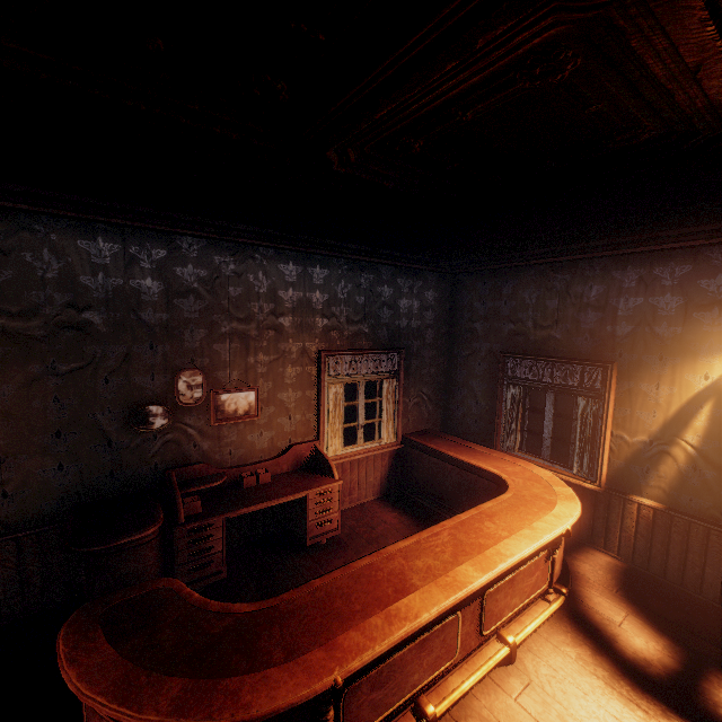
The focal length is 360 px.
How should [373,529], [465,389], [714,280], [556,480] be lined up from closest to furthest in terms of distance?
1. [714,280]
2. [556,480]
3. [373,529]
4. [465,389]

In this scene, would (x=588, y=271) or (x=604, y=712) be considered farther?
(x=588, y=271)

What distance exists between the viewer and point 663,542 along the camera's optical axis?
4.13 metres

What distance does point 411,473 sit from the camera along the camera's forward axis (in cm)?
597

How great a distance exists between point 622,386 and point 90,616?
5.52 meters

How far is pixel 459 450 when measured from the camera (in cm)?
546

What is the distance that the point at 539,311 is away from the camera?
5.21 m

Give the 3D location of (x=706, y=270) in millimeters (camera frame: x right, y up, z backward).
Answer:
(3614, 949, -3773)

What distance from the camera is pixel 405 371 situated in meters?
6.07

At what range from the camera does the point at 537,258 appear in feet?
16.9

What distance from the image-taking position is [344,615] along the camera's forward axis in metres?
2.35

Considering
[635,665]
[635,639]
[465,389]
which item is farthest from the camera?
[465,389]

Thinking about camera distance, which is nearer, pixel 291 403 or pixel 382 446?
pixel 291 403

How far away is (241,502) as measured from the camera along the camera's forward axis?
13.1 feet

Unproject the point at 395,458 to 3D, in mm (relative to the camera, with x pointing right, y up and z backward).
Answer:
(580, -1644, -6082)

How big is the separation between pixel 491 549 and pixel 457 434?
353cm

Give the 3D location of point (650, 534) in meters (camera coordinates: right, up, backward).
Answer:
(3.39, -2.03, -4.23)

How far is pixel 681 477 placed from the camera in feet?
13.1

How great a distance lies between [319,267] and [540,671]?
15.7 ft

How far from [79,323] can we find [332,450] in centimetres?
336

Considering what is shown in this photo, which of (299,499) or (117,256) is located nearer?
(117,256)

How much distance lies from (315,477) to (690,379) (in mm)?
4434

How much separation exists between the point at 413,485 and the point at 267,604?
3.90 meters
